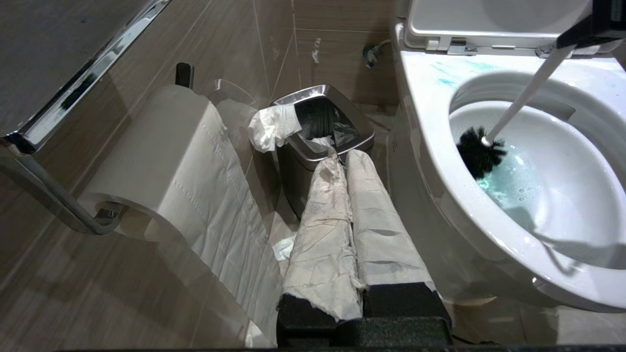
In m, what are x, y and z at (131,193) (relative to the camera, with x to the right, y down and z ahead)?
(-0.111, 0.010, 0.195)

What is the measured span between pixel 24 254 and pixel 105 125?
0.383ft

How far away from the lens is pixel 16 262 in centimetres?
21.0

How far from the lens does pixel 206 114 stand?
10.14 inches

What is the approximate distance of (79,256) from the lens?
25.9 centimetres

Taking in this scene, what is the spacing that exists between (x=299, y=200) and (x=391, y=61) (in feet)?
1.958

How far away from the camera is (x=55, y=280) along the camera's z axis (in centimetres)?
23.9

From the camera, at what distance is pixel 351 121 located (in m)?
0.720

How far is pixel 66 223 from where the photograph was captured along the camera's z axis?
167 millimetres

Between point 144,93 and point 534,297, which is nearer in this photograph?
point 144,93

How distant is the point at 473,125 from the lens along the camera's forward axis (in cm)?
66.8

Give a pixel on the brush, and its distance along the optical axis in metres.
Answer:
[481,151], 0.671 metres

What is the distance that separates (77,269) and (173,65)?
0.233 metres

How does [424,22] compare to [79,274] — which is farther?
[424,22]

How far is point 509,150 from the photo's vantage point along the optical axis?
0.684 m

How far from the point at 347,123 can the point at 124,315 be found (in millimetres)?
560

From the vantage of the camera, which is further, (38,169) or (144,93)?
(144,93)

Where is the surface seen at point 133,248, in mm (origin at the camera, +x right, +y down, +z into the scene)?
(-183, 73, 327)
